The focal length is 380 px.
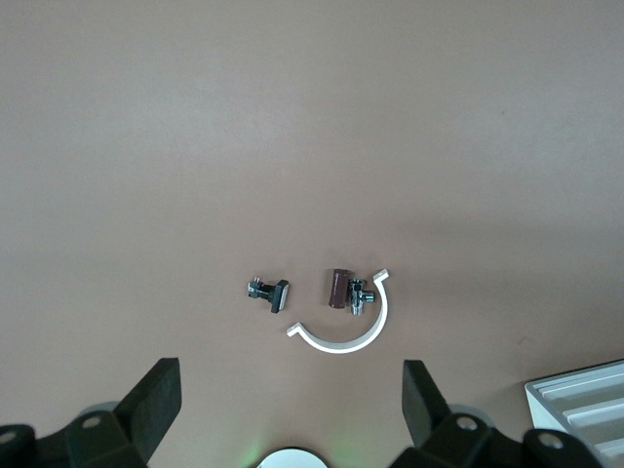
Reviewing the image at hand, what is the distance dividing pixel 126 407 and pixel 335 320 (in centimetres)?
55.1

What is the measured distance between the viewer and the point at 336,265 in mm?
633

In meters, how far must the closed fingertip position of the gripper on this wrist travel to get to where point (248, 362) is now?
0.543

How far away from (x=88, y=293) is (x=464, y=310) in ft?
2.142

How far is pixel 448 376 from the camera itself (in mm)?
664

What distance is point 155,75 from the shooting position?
0.586 meters

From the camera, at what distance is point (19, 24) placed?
0.579 metres

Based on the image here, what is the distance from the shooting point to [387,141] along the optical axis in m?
0.592

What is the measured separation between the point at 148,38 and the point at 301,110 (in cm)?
25.9

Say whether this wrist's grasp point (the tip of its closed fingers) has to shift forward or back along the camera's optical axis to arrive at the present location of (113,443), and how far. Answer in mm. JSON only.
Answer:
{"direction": "back", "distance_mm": 66}

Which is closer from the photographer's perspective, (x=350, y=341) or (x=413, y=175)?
(x=413, y=175)

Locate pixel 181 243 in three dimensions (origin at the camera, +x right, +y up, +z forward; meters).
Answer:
(-0.224, -0.008, 0.635)

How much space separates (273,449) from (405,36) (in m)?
0.745

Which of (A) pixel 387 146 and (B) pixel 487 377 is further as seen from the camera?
(B) pixel 487 377

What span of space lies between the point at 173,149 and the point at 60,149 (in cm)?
18.7

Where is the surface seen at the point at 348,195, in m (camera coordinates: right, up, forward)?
(0.054, 0.069, 0.611)

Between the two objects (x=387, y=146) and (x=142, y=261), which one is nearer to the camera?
(x=387, y=146)

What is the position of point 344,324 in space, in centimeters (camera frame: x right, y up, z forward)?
(5.1, -14.8, 65.2)

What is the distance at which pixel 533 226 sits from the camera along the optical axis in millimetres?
609

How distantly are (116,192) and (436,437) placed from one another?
0.648 meters

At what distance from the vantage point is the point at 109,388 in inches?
27.22

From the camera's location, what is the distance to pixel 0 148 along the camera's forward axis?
2.019 ft

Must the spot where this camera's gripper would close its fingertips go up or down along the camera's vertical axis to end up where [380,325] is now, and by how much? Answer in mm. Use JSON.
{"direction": "down", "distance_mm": 83}

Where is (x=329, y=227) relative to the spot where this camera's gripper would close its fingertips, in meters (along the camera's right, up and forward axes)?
(0.033, 0.080, 0.457)

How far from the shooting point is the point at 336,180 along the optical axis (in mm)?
607
